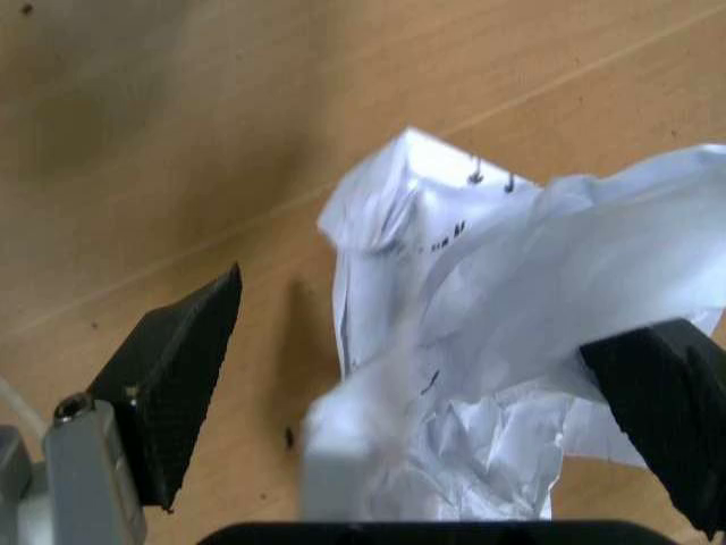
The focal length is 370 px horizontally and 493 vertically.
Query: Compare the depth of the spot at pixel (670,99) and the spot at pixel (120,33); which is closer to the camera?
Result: the spot at pixel (670,99)
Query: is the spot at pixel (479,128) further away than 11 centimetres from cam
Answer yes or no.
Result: yes
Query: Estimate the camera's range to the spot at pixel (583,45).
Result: around 19.0 centimetres
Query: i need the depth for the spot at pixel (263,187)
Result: around 20.0 centimetres
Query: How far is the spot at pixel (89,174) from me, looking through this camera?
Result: around 23.0 centimetres
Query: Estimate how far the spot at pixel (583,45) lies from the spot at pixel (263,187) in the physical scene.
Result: around 17.9 centimetres
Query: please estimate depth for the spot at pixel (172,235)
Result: around 20.2 centimetres
